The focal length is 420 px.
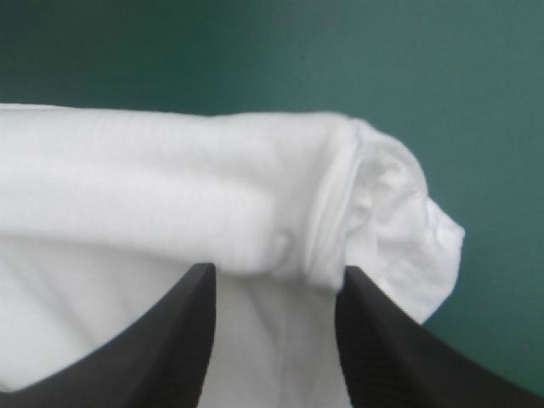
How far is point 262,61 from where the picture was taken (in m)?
0.17

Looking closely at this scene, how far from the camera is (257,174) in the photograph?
0.16 meters

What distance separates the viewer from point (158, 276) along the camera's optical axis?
0.542 ft

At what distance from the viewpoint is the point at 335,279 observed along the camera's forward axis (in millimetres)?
140

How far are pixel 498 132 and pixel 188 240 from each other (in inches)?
4.76

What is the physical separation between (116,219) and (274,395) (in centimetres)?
9.4

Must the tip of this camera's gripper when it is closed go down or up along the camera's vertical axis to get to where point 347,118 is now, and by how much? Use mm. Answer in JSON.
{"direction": "up", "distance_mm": 57}

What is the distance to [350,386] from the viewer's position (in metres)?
0.10

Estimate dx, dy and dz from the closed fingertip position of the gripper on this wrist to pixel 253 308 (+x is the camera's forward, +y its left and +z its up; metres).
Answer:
(0.044, 0.008, -0.017)

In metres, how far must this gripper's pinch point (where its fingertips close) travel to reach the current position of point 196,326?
0.03

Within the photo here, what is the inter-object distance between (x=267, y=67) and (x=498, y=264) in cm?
11.5

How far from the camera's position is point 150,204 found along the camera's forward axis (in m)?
0.16

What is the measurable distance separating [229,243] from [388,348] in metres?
0.09

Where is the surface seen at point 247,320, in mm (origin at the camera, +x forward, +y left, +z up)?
(168, 9, -54)

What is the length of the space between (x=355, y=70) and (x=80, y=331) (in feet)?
0.50

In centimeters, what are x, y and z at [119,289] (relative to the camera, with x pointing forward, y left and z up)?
(16.9, 6.1, -4.2)

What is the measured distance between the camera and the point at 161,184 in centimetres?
16.2

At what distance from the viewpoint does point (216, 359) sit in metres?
0.17

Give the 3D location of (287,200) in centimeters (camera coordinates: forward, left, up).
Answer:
(15.3, -0.6, -0.6)

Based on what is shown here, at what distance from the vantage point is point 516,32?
0.495 ft

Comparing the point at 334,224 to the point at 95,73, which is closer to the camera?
the point at 334,224

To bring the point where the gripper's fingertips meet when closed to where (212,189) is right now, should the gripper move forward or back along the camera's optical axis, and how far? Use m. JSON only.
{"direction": "forward", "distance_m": 0.037}

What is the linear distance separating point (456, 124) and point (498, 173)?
0.92 inches
